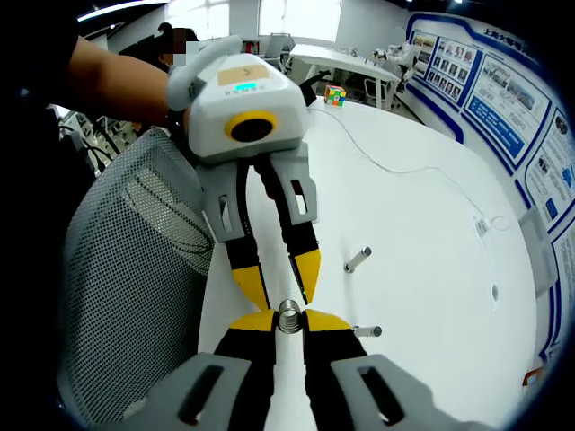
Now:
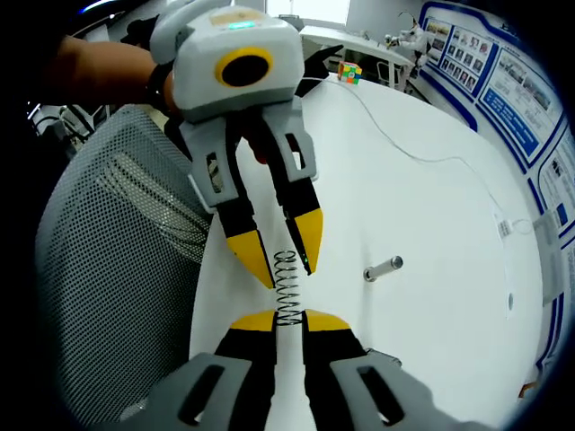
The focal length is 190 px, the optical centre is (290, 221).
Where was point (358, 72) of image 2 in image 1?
[343, 95]
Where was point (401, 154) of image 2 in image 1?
[378, 170]
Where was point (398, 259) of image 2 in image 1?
[367, 248]
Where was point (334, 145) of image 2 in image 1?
[319, 165]
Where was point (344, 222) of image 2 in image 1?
[327, 228]
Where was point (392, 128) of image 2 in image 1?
[371, 147]
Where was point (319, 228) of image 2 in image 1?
moved
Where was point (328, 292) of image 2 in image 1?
hidden
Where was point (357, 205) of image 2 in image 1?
[337, 214]
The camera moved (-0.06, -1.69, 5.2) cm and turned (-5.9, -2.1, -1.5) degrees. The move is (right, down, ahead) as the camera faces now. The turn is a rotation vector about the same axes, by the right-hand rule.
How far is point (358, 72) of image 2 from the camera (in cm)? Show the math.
Match in image 1: (343, 95)
Lens distortion: too large to triangulate
Estimated depth ≈ 39.7 cm
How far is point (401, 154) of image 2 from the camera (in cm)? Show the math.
Match in image 1: (378, 170)
Lens distortion: too large to triangulate
Estimated depth ≈ 28.8 cm
